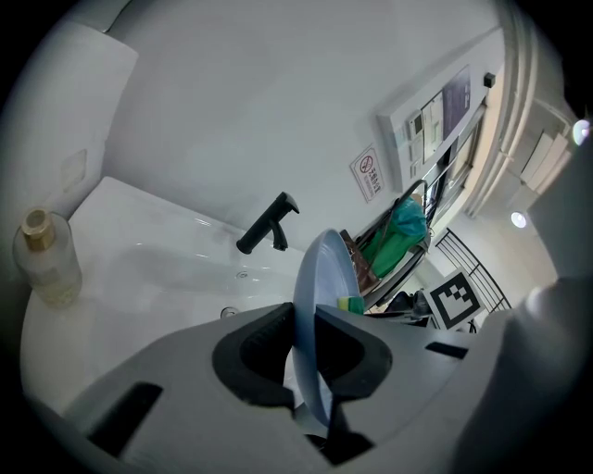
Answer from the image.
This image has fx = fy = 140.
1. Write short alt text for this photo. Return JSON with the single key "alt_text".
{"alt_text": "Wide-angle view of a gripper holding a pale plate-like object beside a white sink with a black faucet."}
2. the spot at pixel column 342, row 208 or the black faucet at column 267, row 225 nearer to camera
black faucet at column 267, row 225
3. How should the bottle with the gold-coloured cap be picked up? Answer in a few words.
Gently, around its body, kept upright.
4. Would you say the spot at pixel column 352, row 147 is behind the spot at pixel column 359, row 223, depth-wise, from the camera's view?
no
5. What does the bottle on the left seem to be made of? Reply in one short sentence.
It seems to be made of clear glass or plastic, with a gold-coloured cap.
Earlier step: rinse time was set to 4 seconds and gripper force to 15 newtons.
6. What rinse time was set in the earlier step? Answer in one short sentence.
The rinse time was set to 4 seconds.
